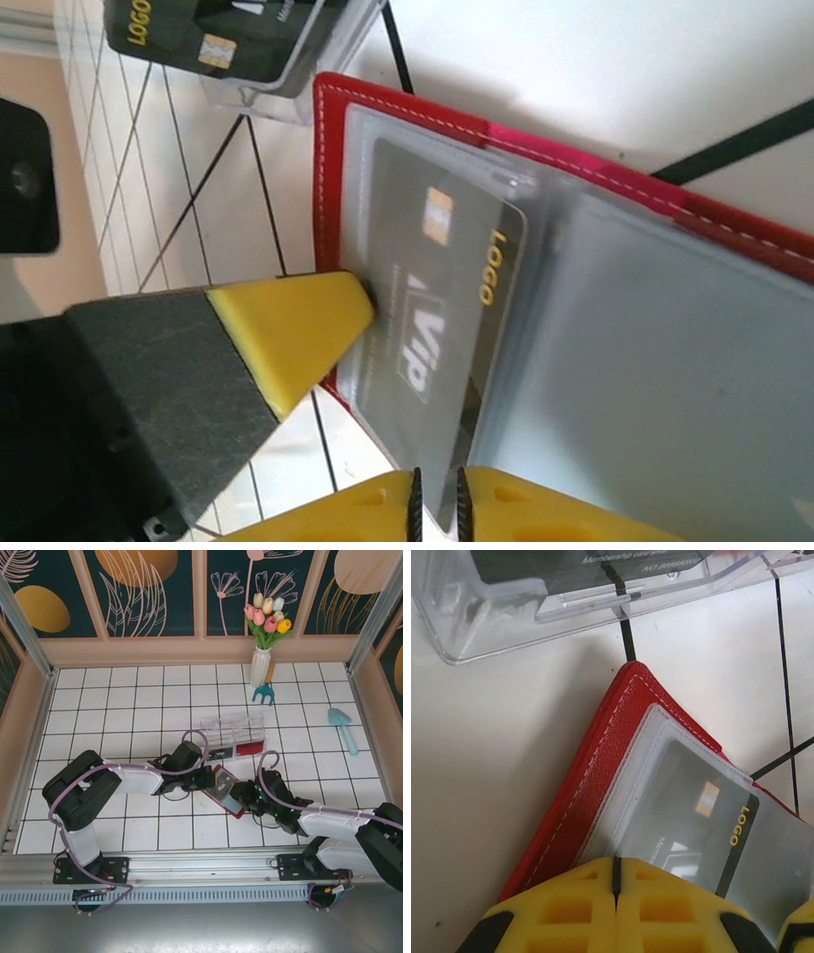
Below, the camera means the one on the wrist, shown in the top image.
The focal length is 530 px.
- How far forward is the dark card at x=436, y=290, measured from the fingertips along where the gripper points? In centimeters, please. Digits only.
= 3.9
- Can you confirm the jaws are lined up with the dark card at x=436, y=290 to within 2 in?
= yes
